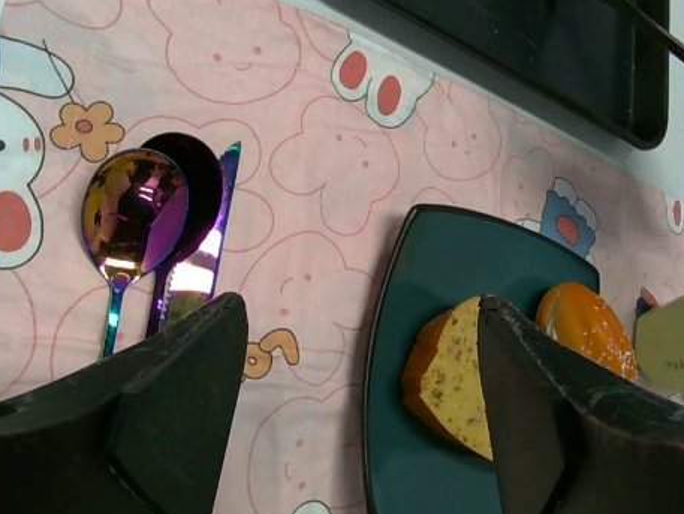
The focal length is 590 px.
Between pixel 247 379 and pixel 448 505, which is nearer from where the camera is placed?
pixel 247 379

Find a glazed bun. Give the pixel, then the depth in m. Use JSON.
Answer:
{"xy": [590, 328], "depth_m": 0.335}

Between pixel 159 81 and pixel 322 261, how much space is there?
0.365 feet

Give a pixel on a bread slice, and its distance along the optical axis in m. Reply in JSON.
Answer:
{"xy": [455, 373], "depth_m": 0.294}

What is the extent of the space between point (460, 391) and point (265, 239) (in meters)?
0.123

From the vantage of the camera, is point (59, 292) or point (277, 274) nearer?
point (59, 292)

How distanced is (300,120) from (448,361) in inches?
5.58

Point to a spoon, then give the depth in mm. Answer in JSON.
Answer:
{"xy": [130, 215], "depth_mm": 223}

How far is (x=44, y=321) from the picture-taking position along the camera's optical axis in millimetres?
230

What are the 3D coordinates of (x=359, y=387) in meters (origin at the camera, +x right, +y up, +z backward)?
(0.010, -0.066, -0.299)

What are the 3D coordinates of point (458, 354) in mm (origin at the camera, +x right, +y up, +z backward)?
(59, -49, -295)

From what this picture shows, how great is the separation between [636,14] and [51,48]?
1.271ft

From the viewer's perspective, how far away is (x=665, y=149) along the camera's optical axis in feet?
1.625

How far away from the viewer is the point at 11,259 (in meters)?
0.226

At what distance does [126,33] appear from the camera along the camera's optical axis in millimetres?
255

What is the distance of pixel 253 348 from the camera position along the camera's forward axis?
0.273m

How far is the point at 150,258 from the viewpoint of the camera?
0.794 feet

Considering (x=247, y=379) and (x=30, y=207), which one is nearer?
(x=30, y=207)

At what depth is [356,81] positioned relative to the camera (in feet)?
1.043

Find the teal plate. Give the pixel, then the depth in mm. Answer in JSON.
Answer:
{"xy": [422, 478], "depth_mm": 299}

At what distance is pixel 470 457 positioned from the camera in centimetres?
32.1
